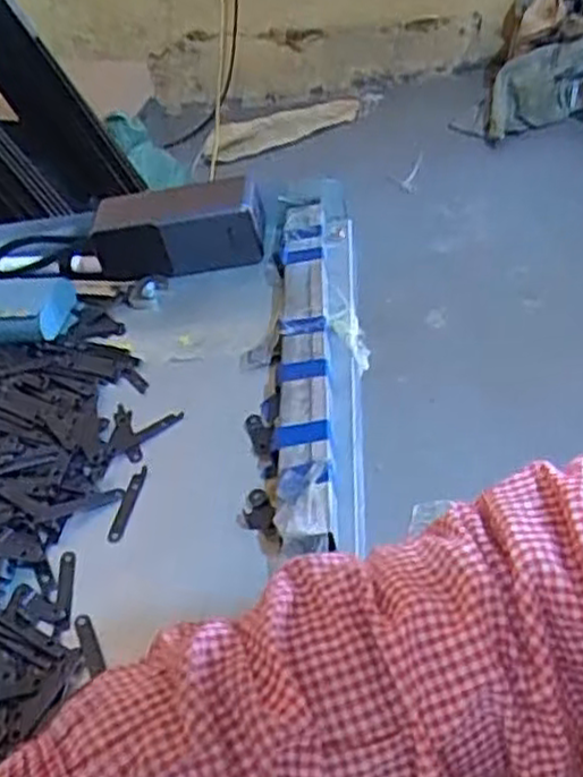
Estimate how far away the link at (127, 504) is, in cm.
48.8
